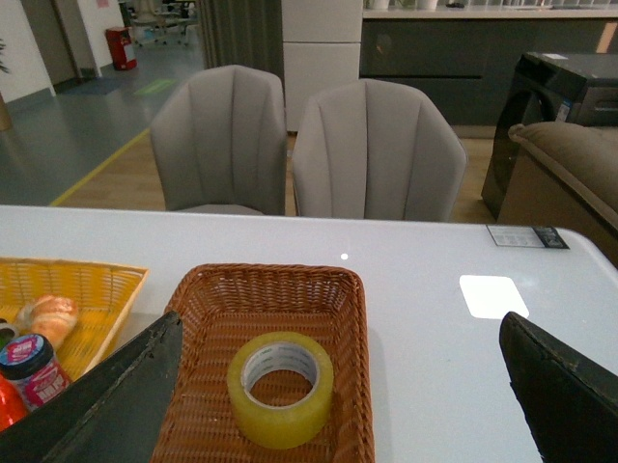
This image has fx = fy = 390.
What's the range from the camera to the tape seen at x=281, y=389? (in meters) approx. 0.455 meters
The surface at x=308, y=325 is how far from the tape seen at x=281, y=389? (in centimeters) approx. 10.5 centimeters
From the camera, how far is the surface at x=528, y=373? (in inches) approx. 3.4 inches
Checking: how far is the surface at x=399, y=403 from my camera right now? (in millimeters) approx. 448 millimeters
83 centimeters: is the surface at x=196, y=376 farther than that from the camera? nope
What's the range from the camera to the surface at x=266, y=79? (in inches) approx. 43.2 inches
